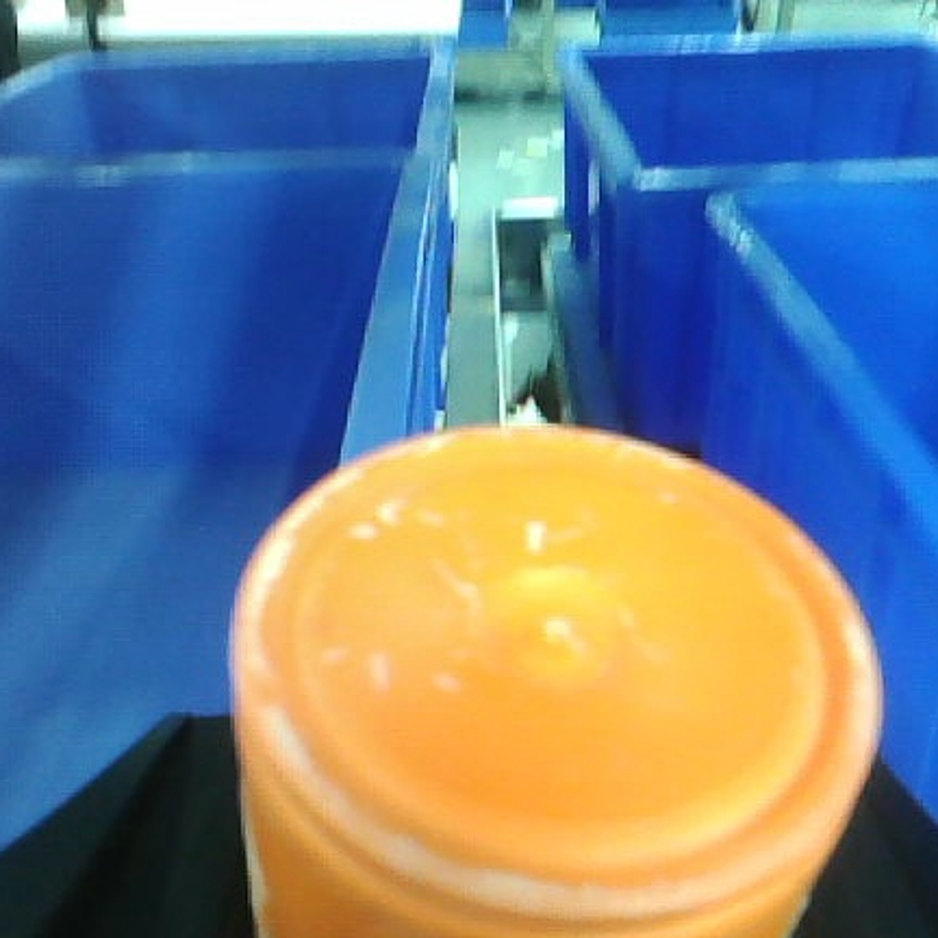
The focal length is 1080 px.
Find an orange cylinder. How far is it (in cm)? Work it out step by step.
Pixel: (554, 695)
Opposite edges: (235, 733), (878, 733)
Size in the image = 878 - 235 = 643 px
True size ≈ 4.7 cm
Distance from the camera = focal length × true size / size in the image = 1080 × 4.7 / 643 = 7.9 cm
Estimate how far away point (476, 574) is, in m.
0.087
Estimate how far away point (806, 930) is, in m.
0.087
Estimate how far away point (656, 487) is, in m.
0.097
